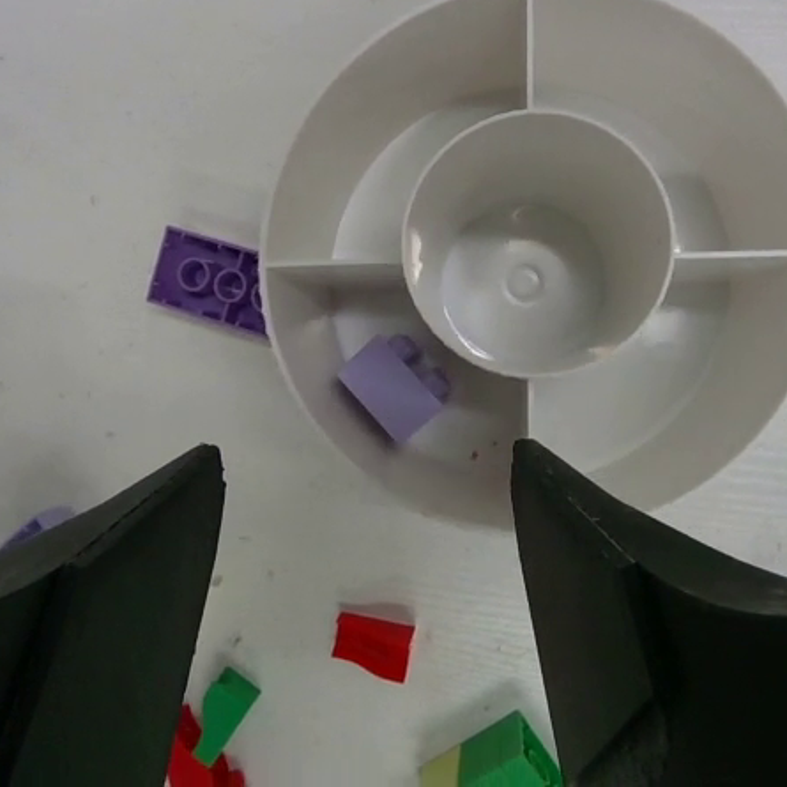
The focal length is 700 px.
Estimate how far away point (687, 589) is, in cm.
7.1
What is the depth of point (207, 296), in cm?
27.7
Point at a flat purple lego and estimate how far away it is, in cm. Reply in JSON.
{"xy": [207, 280], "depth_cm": 27.4}
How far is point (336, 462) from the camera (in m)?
0.290
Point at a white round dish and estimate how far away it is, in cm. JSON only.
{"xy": [786, 167], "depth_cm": 18.0}
